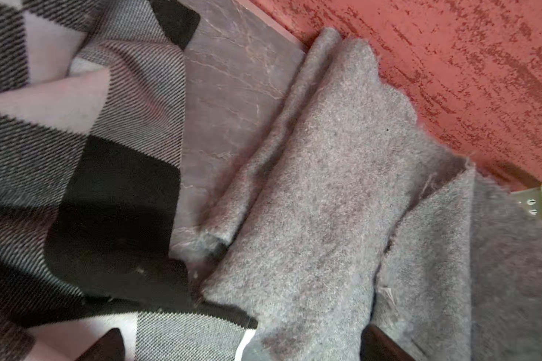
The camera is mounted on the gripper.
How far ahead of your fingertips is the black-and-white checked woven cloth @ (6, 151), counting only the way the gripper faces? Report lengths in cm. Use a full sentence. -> Counting only the direction the gripper points, the black-and-white checked woven cloth @ (6, 151) is ahead of the jaw tips by 6.0 cm.
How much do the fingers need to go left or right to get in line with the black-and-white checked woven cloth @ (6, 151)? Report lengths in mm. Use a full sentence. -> The lateral move that lines the hand up with the black-and-white checked woven cloth @ (6, 151) is 120 mm to the left.
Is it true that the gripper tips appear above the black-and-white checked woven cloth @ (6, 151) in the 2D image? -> No.
